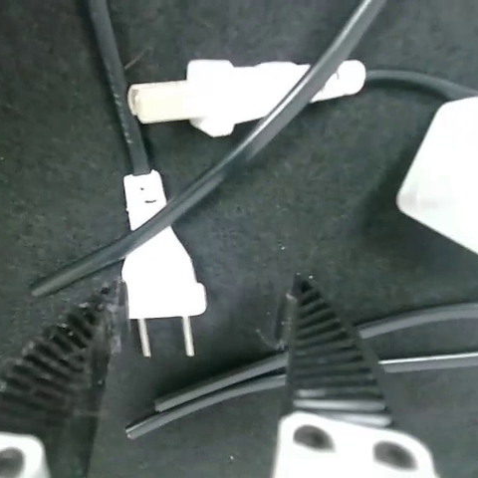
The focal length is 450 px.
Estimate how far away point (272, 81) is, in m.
0.103
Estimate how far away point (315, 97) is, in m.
0.106
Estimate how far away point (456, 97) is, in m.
0.110
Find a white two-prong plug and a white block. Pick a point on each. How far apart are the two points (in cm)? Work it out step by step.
White two-prong plug: at (162, 280), depth ≈ 12.3 cm
White block: at (446, 179), depth ≈ 10.2 cm
Offset across the image ≈ 6.9 cm
Depth offset = 12.3 - 10.2 = 2.1 cm
Distance = √(offset across the image² + depth offset²) = √(6.9² + 2.1²) = 7.2 cm
